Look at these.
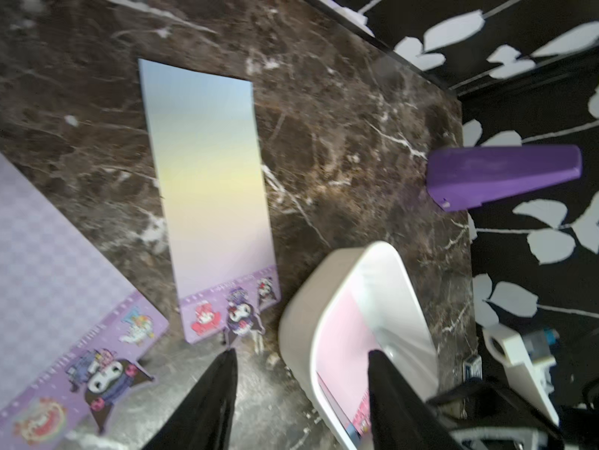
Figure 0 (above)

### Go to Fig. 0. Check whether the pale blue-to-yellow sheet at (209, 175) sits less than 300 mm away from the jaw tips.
Yes

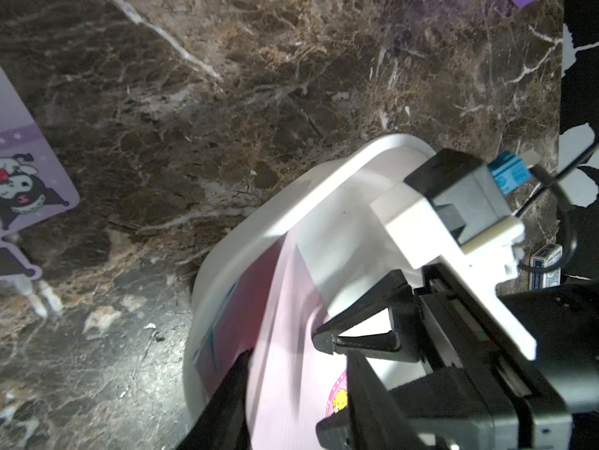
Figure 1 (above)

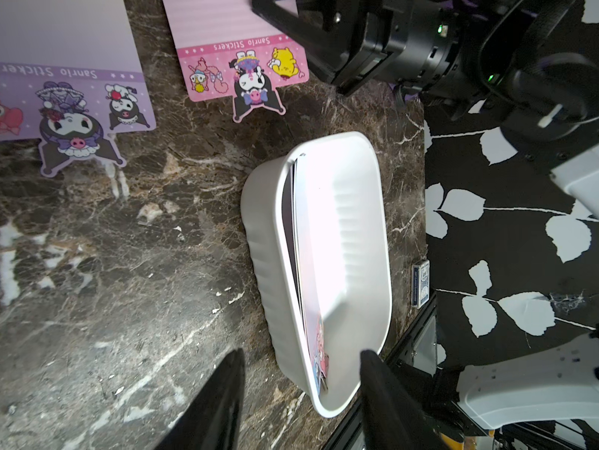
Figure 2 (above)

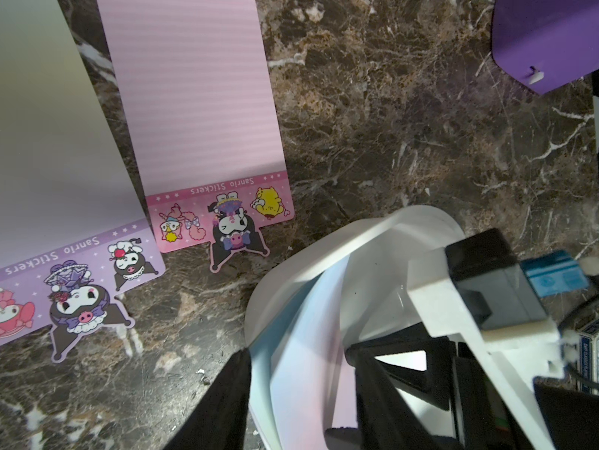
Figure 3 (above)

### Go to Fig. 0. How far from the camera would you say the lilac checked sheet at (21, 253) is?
146 mm

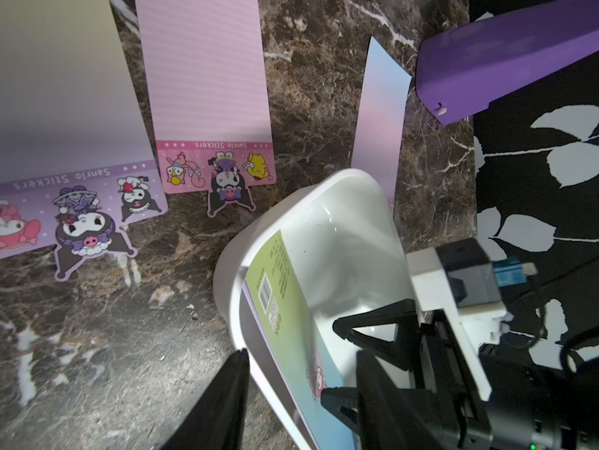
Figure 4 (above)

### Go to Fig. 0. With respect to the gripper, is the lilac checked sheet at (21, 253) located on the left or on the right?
Left

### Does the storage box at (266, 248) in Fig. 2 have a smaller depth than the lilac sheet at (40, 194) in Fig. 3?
No

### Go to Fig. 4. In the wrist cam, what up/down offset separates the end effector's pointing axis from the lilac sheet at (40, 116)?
72 mm up

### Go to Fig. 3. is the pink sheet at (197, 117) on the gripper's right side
No

